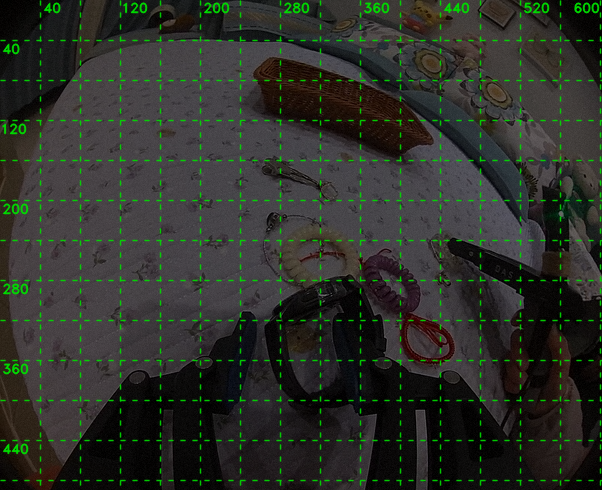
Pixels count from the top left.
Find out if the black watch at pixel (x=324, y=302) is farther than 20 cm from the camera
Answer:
No.
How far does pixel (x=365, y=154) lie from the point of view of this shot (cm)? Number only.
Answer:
29.5
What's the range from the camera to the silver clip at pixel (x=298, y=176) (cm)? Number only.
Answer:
20.7
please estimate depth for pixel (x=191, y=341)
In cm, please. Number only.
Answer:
10.5
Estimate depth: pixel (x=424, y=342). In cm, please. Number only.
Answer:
15.2
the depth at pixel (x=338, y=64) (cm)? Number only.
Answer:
64.7
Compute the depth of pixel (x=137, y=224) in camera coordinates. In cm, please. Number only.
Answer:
12.8
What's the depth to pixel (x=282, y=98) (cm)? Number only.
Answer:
26.0
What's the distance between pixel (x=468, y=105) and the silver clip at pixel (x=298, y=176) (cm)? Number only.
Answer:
97.6
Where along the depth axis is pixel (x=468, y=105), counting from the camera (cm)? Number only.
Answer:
59.8
